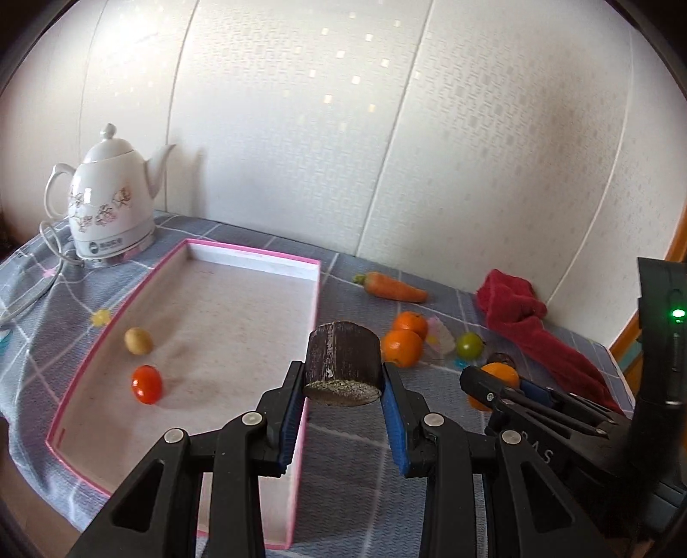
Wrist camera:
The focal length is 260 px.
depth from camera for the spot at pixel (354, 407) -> I'd say 21.2 centimetres.
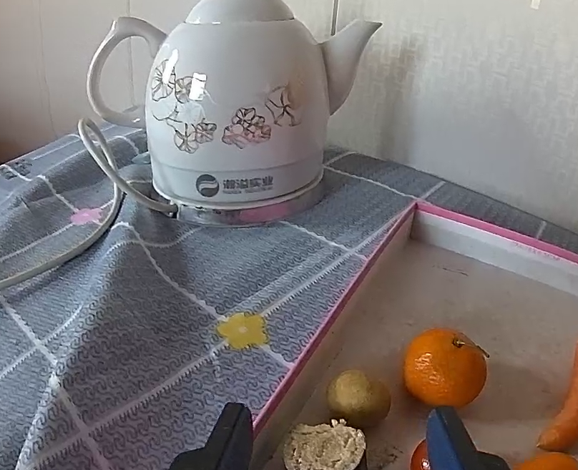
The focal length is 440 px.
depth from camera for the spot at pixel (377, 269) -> I'd say 25.5 centimetres.
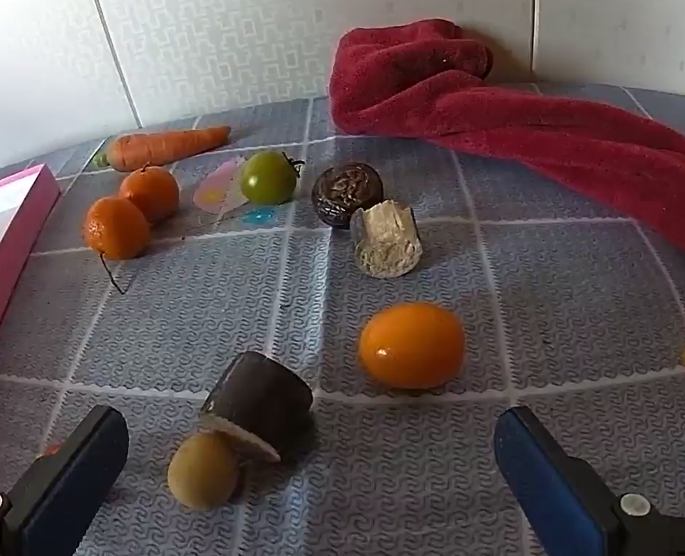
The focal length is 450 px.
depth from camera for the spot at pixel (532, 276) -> I'd say 20.8 centimetres.
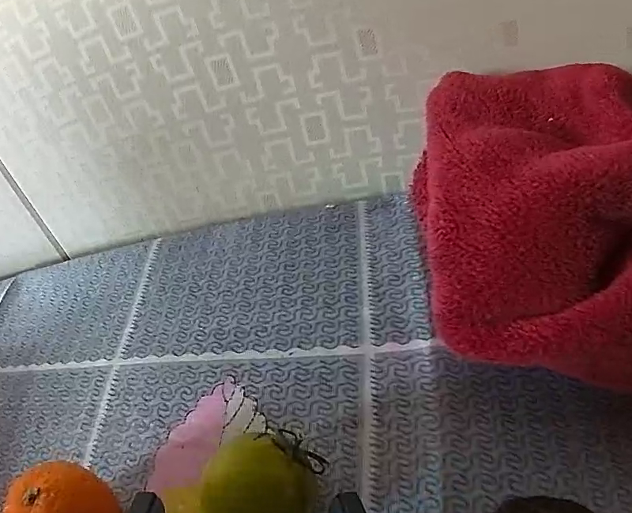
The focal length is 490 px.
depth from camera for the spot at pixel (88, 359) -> I'd say 19.4 centimetres.
